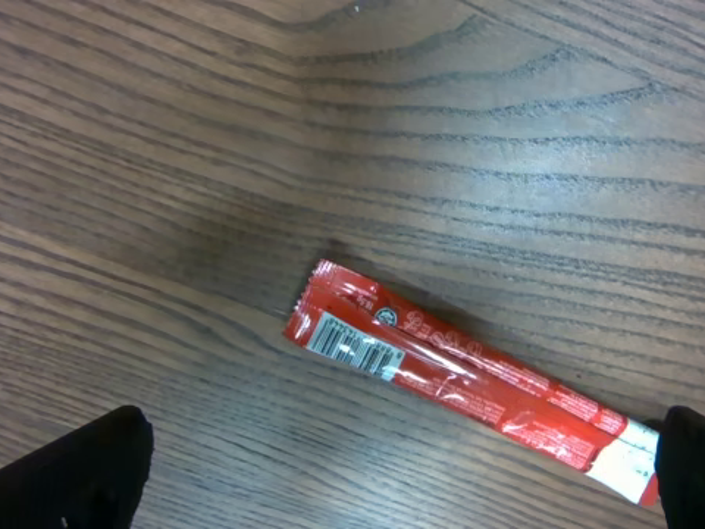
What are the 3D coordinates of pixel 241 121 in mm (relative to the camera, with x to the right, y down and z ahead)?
(-38, -49, 168)

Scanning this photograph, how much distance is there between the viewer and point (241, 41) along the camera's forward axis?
0.16 metres

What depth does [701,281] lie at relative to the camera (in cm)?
16.3

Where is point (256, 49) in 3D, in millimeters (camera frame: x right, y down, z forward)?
(-32, -72, 164)

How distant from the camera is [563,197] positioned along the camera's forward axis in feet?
0.53

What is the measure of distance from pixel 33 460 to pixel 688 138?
0.20 m

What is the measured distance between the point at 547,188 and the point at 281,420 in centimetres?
13.2

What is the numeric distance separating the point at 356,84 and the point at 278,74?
0.03m

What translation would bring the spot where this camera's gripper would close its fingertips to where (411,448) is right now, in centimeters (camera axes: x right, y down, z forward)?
(1.5, 3.8, 9.0)

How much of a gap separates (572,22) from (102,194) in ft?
0.57

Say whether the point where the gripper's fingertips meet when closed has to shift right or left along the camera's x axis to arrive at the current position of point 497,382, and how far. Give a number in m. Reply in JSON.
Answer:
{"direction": "right", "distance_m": 0.044}

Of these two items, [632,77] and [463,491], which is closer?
[632,77]

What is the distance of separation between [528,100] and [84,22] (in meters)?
0.15

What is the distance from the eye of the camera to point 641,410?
0.17 meters

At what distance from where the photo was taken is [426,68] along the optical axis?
0.16m

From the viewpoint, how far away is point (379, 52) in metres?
0.16

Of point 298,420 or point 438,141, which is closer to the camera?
point 438,141

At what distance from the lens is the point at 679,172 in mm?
157

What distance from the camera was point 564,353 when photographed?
0.17 metres

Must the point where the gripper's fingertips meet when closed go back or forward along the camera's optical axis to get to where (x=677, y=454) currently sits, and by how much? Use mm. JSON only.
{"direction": "back", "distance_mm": 19}

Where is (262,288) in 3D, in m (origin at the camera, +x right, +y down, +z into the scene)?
(-0.033, 0.009, 0.179)

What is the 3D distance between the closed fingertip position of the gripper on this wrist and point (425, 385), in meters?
0.08

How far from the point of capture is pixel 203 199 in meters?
0.17

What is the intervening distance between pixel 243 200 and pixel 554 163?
0.11 m
